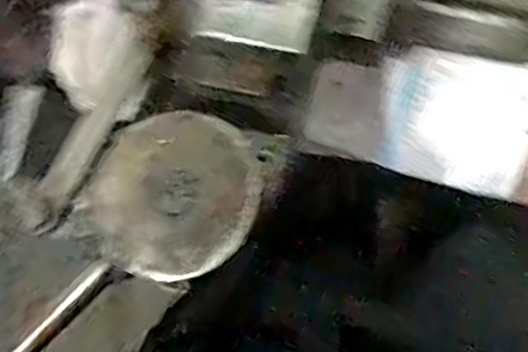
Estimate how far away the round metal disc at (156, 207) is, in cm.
41.4
